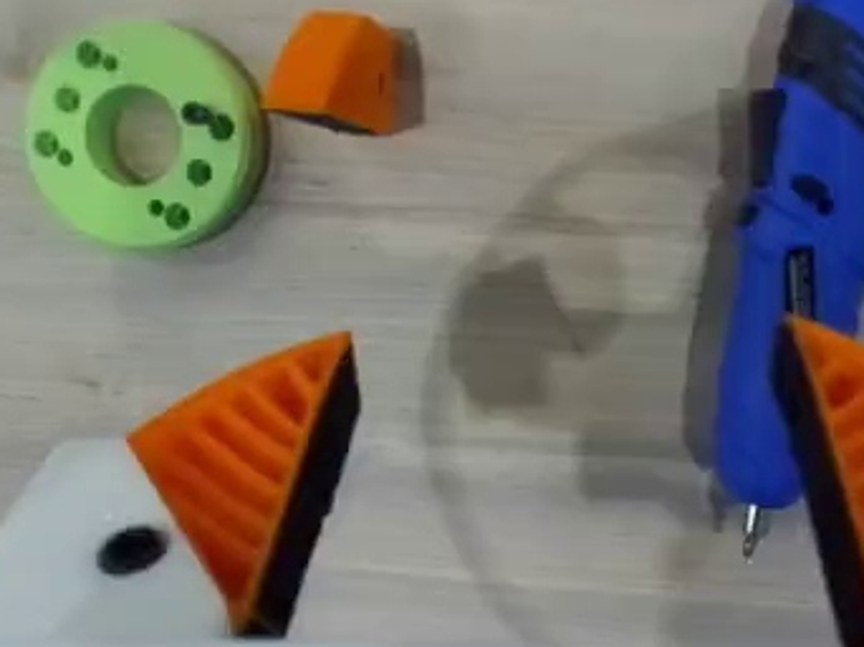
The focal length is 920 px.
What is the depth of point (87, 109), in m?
0.349
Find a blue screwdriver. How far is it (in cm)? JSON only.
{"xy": [829, 114], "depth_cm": 31.7}
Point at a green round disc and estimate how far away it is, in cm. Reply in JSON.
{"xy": [130, 59], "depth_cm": 34.7}
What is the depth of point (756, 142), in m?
0.333
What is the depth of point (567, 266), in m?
0.365
